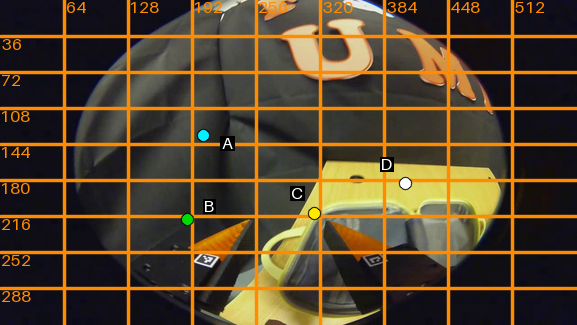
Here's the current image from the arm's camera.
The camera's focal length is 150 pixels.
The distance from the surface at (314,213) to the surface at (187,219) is 0.46 m.
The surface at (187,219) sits 0.41 m from the camera.
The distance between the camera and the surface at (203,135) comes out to 0.47 m.
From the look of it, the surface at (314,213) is 0.28 m from the camera.
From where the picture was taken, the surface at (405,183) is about 0.31 m away.
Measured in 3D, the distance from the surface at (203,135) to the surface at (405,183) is 0.70 m.
